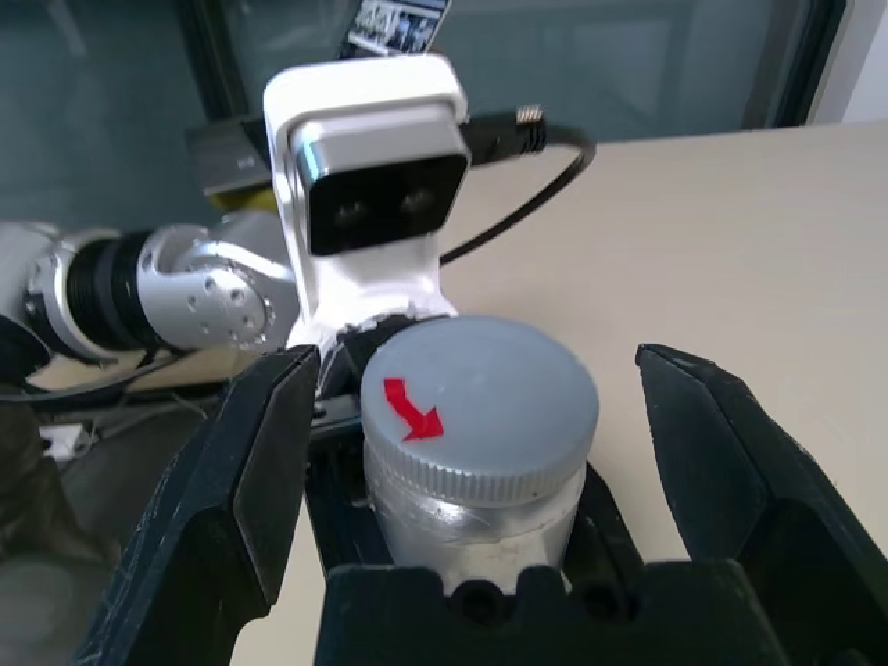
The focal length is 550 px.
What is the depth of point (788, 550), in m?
0.076
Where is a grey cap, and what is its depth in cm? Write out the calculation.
Location: (479, 410)
Opposite edges: (362, 411), (597, 411)
Size in pixels = 597 − 362 = 235 px
Actual size ≈ 5.1 cm
Depth = focal length × actual size / size in pixels = 550 × 5.1 / 235 = 11.9 cm
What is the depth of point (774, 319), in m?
0.393
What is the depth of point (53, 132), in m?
1.080
